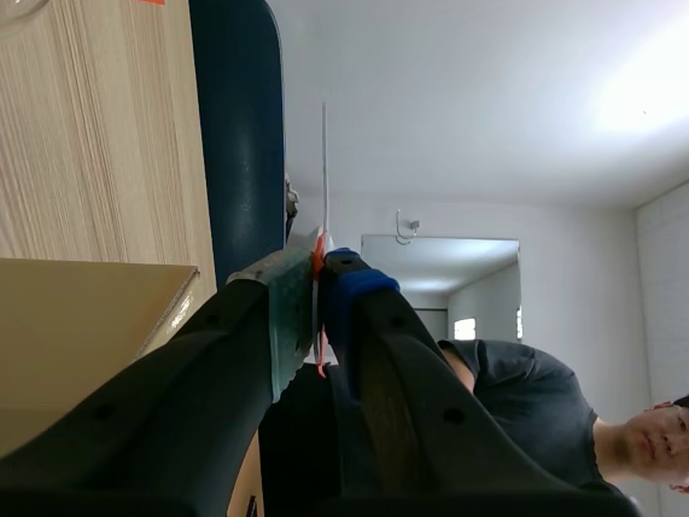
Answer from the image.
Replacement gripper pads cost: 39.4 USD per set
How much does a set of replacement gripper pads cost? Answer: A set of replacement gripper pads costs 39.4 USD.
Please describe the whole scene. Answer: A dark gripper with blue and orange parts at its tip is seen in a room with white walls, and the picture is turned on its side. There is a light wood-grain surface with an open cardboard box on one side. A person in a dark T-shirt is on the other side, near a mirror on the wall.
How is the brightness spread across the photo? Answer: Bright ceiling, dark gripper
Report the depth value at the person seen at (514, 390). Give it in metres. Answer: approx. 0.92 m
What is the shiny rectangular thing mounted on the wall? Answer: A mirror
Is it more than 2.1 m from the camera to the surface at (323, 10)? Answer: no
